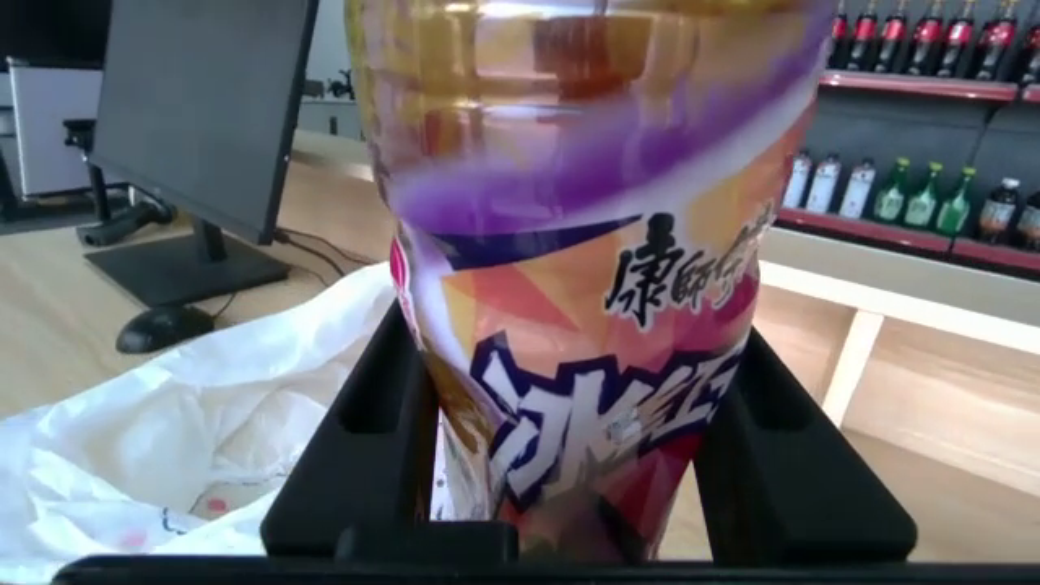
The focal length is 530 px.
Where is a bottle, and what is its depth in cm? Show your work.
Position in the image: (862, 179)
Edges: (849, 216), (869, 157)
Size in the image = √((869 - 849)² + (216 - 157)²) = 62 px
Actual size ≈ 19.0 cm
Distance from the camera = focal length × actual size / size in the image = 530 × 19.0 / 62 = 162.4 cm
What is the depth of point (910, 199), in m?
1.638
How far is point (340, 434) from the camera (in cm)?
7.9
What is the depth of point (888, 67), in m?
1.603
